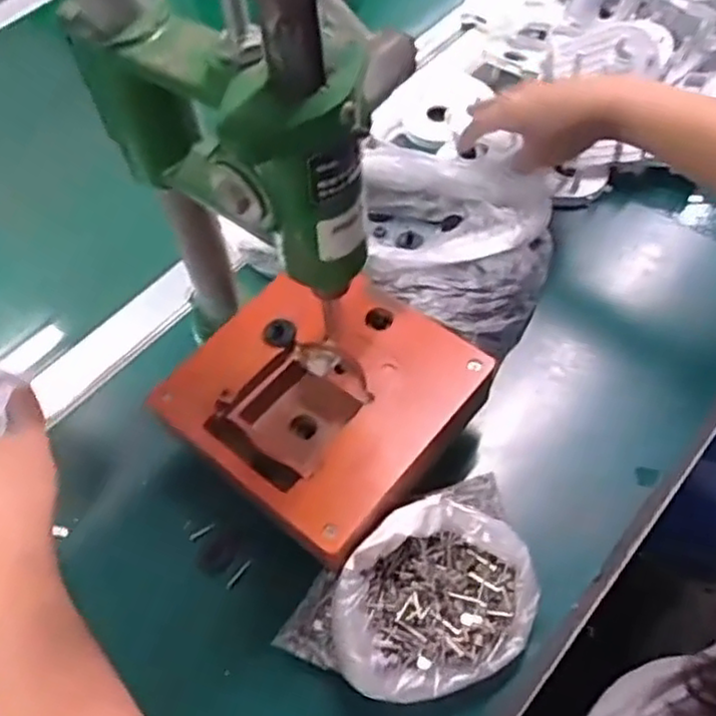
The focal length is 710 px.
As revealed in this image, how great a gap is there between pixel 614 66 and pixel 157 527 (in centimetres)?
49.1

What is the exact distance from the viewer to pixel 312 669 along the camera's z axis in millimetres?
406

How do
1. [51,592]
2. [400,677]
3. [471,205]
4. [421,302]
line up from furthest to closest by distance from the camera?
[471,205] > [421,302] > [400,677] > [51,592]

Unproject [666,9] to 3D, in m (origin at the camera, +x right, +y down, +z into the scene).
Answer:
(0.245, -0.277, 0.567)

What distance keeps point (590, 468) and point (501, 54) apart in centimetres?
39.7

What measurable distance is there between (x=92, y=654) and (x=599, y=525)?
0.958 ft

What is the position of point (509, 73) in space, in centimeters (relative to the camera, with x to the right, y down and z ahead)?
(13.3, -24.8, 62.5)

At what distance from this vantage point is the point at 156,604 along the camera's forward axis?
0.430m

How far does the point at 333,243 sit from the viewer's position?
315mm

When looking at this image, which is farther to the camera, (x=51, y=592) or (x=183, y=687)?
(x=183, y=687)

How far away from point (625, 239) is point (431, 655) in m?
0.359

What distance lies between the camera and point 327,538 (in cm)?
37.7

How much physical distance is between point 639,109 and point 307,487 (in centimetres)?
30.9

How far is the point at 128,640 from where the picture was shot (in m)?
0.422

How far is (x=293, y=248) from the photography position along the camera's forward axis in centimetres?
32.6

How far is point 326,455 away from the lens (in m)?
0.407

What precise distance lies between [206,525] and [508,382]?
8.78 inches

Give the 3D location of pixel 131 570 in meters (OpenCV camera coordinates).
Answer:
(-0.139, 0.130, 0.438)

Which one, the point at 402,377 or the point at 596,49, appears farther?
the point at 596,49

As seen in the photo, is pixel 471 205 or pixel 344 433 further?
pixel 471 205

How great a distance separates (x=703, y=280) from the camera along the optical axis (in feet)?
1.817

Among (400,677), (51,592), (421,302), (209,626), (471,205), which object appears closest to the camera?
(51,592)

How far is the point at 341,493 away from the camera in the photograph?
39.3 cm
